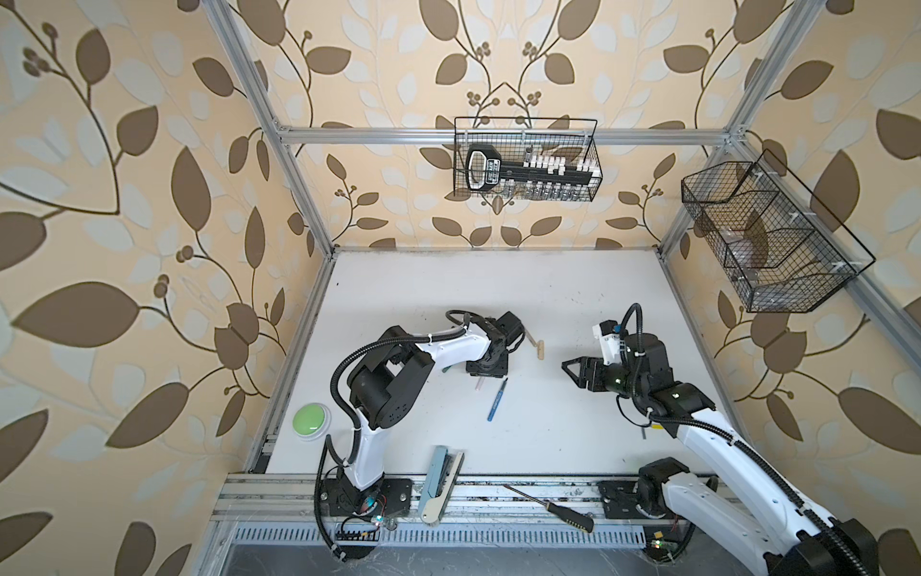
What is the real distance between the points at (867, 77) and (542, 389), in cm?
86.7
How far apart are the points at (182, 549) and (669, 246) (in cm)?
147.2
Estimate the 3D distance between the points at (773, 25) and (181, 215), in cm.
126.6
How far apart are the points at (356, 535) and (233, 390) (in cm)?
41.9
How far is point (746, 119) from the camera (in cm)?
87.6
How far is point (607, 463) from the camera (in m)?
0.801
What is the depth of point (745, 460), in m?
0.478
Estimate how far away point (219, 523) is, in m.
0.728
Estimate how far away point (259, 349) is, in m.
0.893
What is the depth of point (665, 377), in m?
0.617
